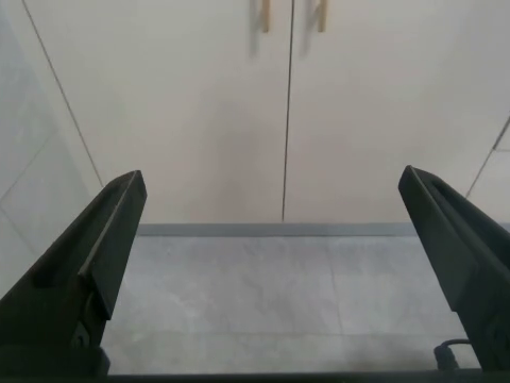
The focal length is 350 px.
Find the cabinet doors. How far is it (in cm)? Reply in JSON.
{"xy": [228, 106], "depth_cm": 56.1}
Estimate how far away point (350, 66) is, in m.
0.515
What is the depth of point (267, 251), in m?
0.816
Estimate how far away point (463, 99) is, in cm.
55.4
